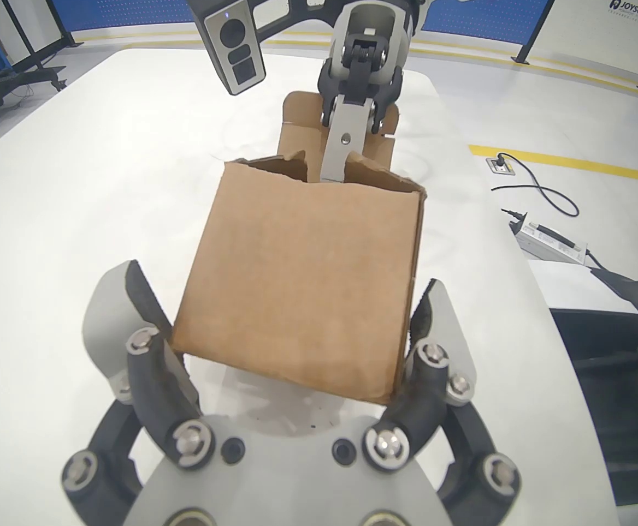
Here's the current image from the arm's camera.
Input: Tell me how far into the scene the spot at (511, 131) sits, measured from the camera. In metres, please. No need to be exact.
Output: Looks like 1.65 m.
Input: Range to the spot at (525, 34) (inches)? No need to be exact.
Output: About 95 in.
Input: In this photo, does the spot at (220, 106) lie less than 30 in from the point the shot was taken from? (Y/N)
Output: Y.
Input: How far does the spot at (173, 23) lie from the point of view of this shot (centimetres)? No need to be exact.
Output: It's about 222 cm away.
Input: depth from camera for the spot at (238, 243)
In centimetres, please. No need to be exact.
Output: 10 cm or so.
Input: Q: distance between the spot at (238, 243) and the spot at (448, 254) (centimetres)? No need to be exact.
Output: Straight line: 20 cm.
